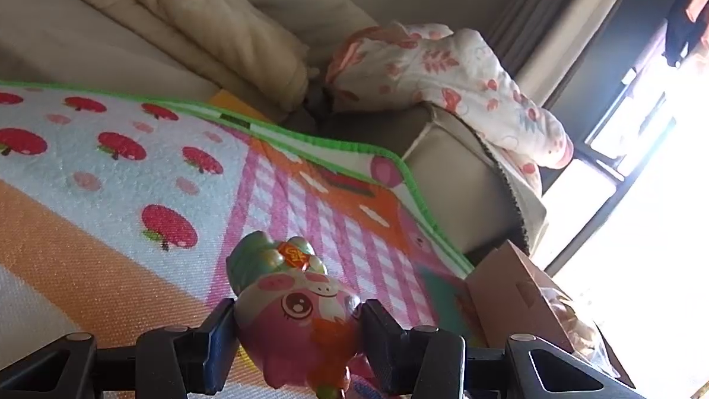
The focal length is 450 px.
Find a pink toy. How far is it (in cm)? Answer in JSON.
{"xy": [298, 325], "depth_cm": 12.2}
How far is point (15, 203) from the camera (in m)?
0.158
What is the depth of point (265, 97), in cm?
68.0
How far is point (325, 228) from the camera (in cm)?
34.5
